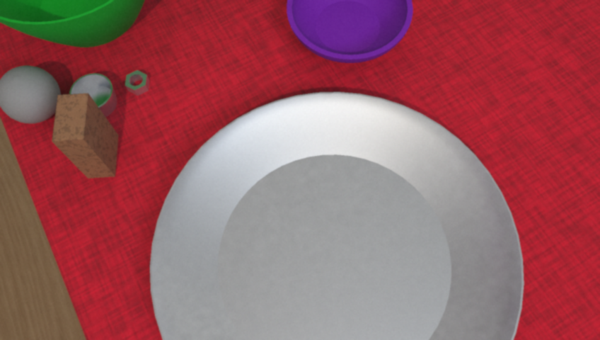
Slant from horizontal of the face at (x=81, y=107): 2 deg
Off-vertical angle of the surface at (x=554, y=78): 90 deg
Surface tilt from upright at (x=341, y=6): 90 deg
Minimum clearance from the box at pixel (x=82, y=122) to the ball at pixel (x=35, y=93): 3cm
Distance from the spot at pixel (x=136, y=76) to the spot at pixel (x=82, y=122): 9cm
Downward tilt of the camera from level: 66 deg
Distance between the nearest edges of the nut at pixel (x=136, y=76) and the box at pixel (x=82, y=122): 4cm
